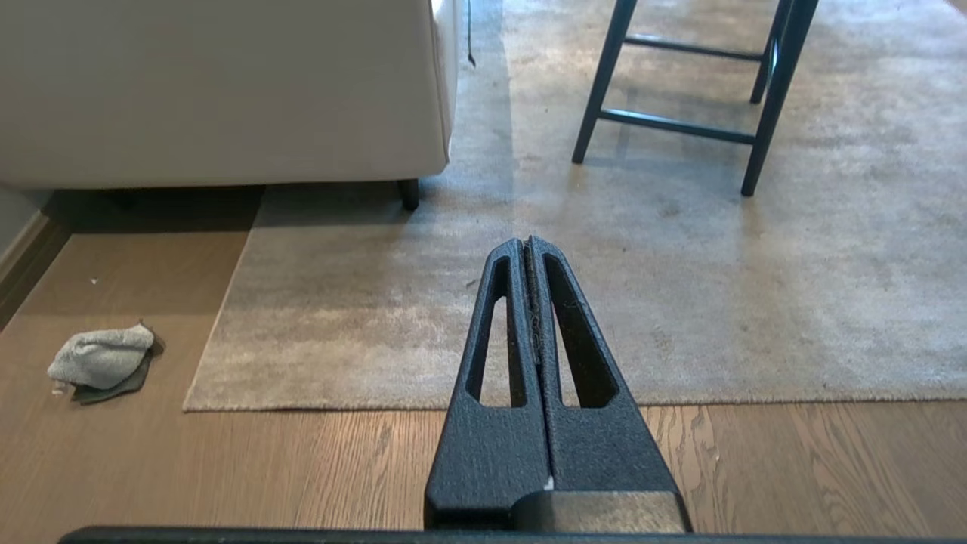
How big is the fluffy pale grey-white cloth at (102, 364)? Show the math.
Real span ≈ 9.8 cm
Edge pixels: (97, 331), (106, 388)
Apparent span = sqrt((106 - 97)^2 + (388 - 331)^2) = 58 px
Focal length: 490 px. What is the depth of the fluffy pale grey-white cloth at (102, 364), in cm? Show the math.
Depth = focal length * real span / apparent span = 490 * 9.8 / 58 = 82.8 cm
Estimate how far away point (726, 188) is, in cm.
105.2
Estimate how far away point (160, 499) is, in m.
0.714
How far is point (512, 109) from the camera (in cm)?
124.6
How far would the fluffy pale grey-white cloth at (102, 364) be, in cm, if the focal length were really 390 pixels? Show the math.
Depth = focal length * real span / apparent span = 390 * 9.8 / 58 = 65.9 cm
